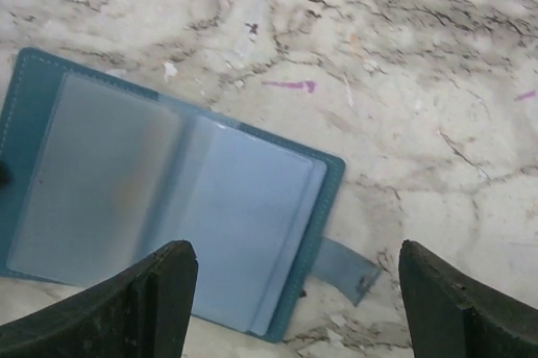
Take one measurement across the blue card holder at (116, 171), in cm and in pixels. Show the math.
Physical span ≈ 18.2 cm
Edges: (2, 160), (370, 264)
Apparent span = √((370 − 2)² + (264 − 160)²) = 382 px
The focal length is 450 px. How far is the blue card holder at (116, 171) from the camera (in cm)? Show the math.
Depth = focal length × physical span / apparent span = 450 × 18.2 / 382 = 21.4 cm
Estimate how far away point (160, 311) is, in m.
0.114
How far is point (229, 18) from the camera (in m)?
0.224
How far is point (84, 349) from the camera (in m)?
0.078
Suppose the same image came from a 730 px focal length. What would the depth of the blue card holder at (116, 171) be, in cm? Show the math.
Depth = focal length × physical span / apparent span = 730 × 18.2 / 382 = 34.8 cm
